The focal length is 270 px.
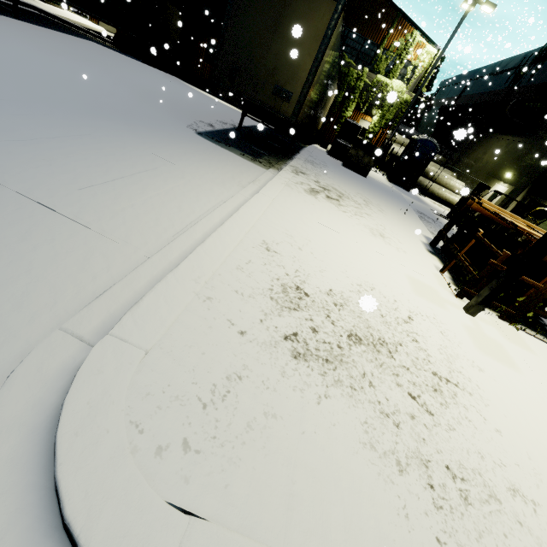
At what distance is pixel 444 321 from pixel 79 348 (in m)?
4.82

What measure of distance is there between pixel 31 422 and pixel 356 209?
7.75 meters

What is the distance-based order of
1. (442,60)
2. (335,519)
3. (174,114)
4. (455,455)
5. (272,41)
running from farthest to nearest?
(442,60) > (174,114) > (272,41) > (455,455) > (335,519)

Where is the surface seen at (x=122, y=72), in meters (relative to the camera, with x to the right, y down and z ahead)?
(-6.08, -8.11, 11.02)

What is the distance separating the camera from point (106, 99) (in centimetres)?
735

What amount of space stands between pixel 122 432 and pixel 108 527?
41cm

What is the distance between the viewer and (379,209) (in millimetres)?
9000

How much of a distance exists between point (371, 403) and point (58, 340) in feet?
8.64

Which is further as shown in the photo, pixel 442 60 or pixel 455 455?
pixel 442 60

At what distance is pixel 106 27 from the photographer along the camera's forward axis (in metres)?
20.9

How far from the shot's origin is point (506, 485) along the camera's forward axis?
2.39 m

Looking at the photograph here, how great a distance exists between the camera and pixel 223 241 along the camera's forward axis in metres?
3.56

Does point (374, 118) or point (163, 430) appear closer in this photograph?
point (163, 430)

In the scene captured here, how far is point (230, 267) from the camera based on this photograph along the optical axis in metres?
3.24

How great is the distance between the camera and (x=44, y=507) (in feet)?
4.55

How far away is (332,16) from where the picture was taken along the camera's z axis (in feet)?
21.1

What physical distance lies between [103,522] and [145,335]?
1.09 metres

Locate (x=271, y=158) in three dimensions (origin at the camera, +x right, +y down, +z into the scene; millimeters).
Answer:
(-76, -4082, 9711)

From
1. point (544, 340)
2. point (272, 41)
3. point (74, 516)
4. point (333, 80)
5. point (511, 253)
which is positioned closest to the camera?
point (74, 516)

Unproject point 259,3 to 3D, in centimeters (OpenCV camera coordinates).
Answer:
(-34, -649, 659)

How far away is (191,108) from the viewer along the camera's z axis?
1086 centimetres

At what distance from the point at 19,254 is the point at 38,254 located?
139 mm
